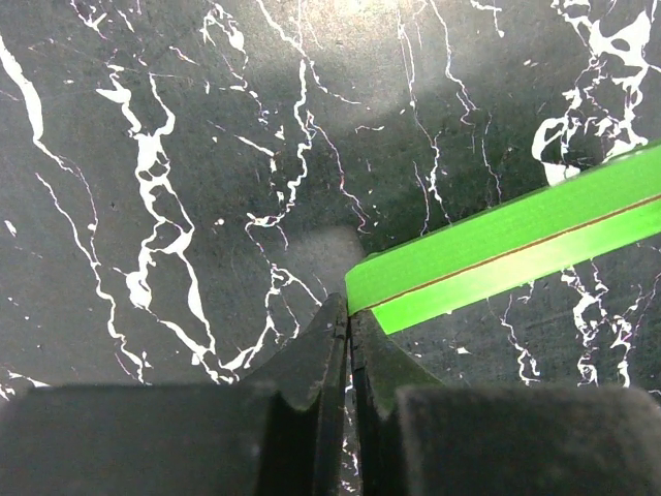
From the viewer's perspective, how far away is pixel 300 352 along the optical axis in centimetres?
9.4

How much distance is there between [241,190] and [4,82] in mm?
106

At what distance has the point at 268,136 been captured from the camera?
0.205 metres

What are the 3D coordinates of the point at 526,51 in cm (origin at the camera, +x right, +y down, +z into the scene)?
(8.7, -8.7, 19.3)

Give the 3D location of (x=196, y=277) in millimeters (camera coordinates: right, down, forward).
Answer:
(-68, 15, 231)

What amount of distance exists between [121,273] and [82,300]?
0.027 metres

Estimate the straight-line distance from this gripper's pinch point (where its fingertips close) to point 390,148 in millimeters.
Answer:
91

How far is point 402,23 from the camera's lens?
0.616 feet

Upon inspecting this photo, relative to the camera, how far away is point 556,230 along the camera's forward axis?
122 millimetres

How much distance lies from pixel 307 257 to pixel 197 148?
0.240 feet

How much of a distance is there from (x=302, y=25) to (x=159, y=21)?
0.058 m

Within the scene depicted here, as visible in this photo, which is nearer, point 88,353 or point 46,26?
point 46,26

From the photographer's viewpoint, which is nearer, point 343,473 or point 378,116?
point 343,473

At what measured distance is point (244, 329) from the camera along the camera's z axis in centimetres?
24.3

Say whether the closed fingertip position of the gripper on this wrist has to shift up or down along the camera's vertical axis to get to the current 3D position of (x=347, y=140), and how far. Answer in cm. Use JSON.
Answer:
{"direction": "up", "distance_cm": 6.9}

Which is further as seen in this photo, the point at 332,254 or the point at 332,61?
the point at 332,254

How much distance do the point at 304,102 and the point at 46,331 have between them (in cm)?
17.9

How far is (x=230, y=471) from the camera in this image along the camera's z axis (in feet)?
0.098

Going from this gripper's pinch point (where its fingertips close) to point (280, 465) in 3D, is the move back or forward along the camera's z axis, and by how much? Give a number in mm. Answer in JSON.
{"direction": "back", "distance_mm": 109}

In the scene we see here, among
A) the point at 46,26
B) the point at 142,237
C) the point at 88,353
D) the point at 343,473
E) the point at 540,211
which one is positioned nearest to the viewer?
the point at 343,473

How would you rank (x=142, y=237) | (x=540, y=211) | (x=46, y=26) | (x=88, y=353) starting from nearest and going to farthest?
(x=540, y=211) < (x=46, y=26) < (x=142, y=237) < (x=88, y=353)

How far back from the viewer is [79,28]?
0.187 m

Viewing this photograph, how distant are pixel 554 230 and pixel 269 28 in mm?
140

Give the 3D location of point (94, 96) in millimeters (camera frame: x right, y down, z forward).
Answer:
(-101, -65, 197)

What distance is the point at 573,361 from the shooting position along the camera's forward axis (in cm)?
25.8

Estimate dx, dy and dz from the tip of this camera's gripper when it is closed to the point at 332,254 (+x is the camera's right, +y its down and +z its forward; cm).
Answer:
(-0.5, -1.6, 7.9)

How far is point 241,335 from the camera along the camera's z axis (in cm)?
24.5
